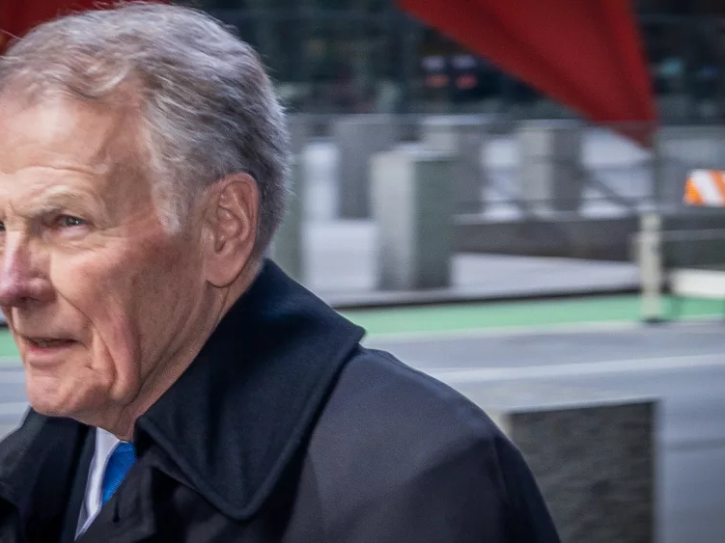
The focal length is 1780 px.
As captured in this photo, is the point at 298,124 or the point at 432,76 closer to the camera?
the point at 298,124

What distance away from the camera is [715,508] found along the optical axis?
313 inches

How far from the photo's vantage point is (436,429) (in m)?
2.07

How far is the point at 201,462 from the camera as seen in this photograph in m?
2.06

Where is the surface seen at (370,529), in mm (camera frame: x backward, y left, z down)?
(-2036, -9, 296)

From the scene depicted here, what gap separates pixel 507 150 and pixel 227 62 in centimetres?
1890

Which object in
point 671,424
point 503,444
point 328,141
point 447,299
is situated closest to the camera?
point 503,444

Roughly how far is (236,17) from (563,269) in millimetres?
23176

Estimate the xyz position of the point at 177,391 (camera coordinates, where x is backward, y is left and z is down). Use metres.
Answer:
(-2.13, 0.22, 0.14)

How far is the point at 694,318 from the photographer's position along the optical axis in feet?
53.2

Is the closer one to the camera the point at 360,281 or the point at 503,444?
the point at 503,444

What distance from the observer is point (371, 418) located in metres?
2.10

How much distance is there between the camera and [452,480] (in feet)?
6.68

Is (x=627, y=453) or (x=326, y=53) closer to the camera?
(x=627, y=453)

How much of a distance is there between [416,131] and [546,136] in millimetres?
2518

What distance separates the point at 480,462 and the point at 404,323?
44.1 ft

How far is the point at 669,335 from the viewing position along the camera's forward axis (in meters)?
14.9

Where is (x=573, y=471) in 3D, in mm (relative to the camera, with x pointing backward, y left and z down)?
(-5319, -629, 595)

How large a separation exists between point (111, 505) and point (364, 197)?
74.0 feet

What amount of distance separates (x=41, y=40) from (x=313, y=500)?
0.67 m

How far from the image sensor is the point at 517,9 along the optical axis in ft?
67.7

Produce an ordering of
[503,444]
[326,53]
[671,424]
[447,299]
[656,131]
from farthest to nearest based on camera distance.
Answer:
[326,53], [656,131], [447,299], [671,424], [503,444]

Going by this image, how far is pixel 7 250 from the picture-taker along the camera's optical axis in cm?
219
